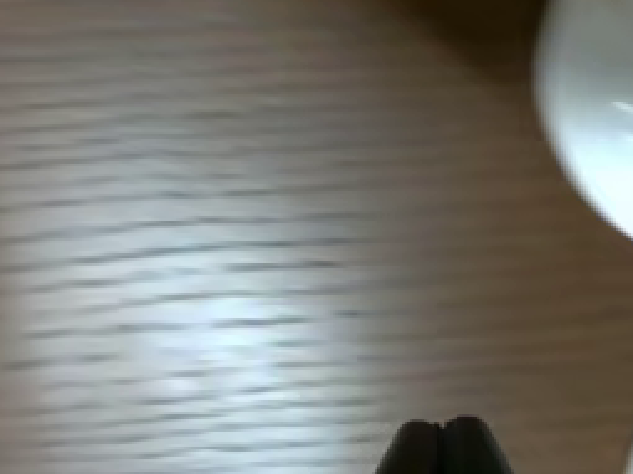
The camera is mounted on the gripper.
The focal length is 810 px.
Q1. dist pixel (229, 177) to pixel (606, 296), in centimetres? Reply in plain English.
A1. Best guess: 7.7 centimetres.

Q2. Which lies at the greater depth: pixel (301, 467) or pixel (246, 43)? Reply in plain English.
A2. pixel (301, 467)

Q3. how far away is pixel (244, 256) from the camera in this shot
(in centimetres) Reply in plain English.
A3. 15.6 centimetres from the camera.

